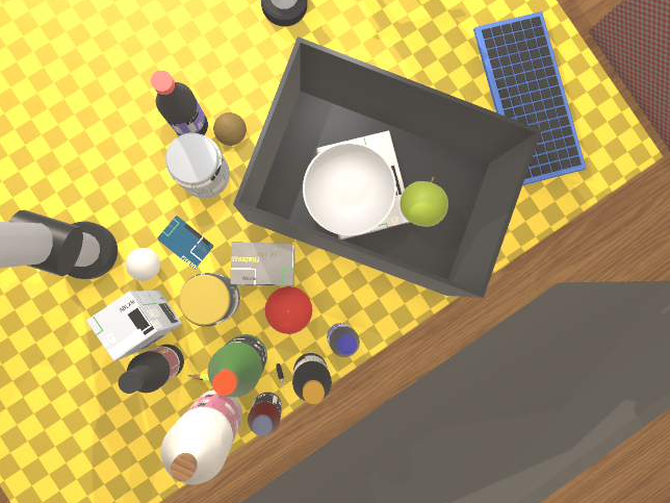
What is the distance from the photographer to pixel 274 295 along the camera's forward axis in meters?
1.012

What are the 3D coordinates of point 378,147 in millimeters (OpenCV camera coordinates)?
(75, -182, 1059)

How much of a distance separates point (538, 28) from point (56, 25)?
0.866 meters

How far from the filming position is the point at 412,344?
6.329 ft

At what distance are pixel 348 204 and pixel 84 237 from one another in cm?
43.3

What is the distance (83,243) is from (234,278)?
0.823 ft

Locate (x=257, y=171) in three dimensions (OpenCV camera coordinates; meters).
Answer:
(-0.118, -0.122, 0.925)

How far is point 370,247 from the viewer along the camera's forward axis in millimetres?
1080

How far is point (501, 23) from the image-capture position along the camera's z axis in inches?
43.58

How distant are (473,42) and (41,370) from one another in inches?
37.96

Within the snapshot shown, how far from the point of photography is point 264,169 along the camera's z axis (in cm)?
100.1

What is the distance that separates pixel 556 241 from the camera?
6.483 feet

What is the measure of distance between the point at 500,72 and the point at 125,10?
0.684 meters

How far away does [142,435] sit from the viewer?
1.041 meters

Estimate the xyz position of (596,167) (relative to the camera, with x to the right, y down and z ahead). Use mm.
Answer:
(481, -155, 1116)

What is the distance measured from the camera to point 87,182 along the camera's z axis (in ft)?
3.479

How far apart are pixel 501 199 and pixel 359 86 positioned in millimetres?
285

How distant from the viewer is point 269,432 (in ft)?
3.079
